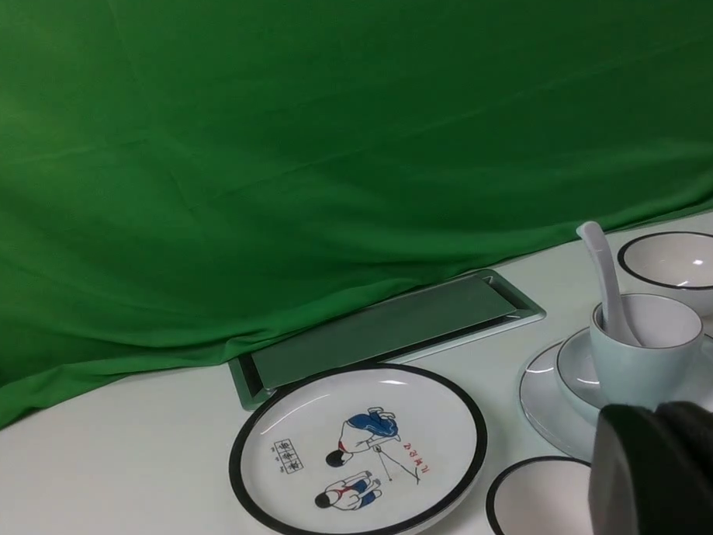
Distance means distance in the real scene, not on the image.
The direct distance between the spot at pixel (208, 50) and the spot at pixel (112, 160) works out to 12.7 centimeters.
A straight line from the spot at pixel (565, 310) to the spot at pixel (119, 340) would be 42.7 centimeters long.
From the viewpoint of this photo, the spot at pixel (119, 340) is 66.7 centimeters away.
